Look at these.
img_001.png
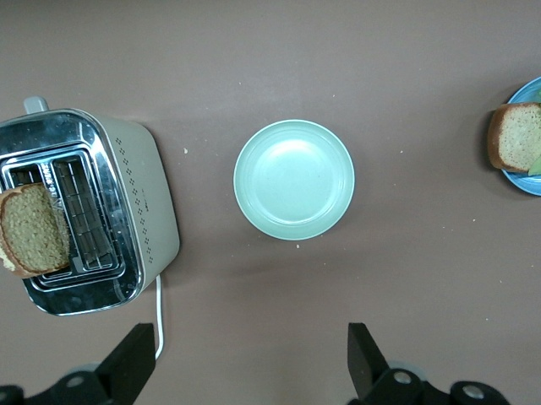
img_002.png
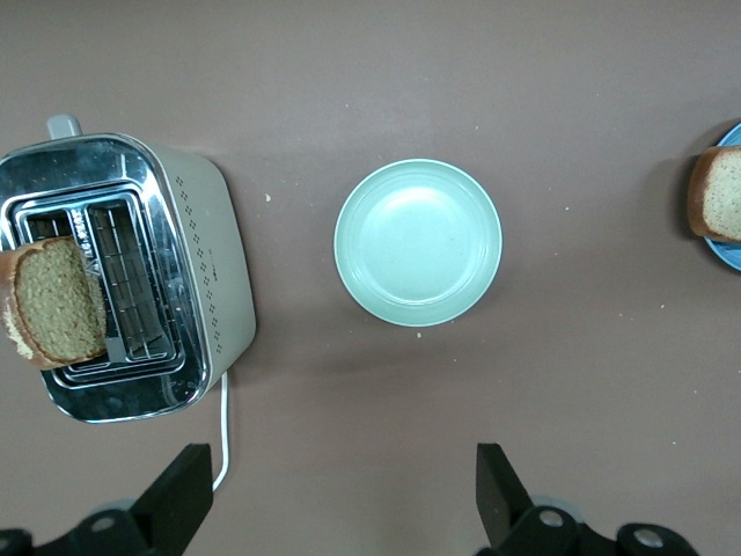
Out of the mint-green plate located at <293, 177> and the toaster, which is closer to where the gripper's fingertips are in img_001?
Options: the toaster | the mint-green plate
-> the toaster
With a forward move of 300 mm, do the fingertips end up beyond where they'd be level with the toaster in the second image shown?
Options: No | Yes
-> Yes
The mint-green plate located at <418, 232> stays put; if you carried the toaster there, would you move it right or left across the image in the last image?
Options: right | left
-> right
